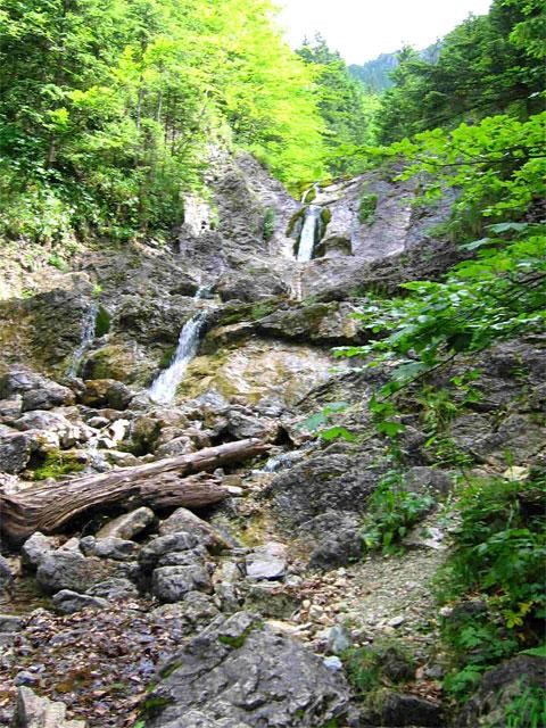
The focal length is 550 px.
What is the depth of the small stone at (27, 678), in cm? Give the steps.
Endpoints: (14, 679), (38, 678)
True size ≈ 16.1 cm
Apparent size = √((38 - 14)² + (679 - 678)²) = 24 px
Distance = focal length · true size / apparent size = 550 · 16.1 / 24 = 369.0 cm
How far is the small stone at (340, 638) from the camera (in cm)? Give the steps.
Endpoints: (339, 625), (339, 655)
True size ≈ 19.4 cm
Apparent size = 655 - 625 = 30 px
Distance = focal length · true size / apparent size = 550 · 19.4 / 30 = 355.7 cm
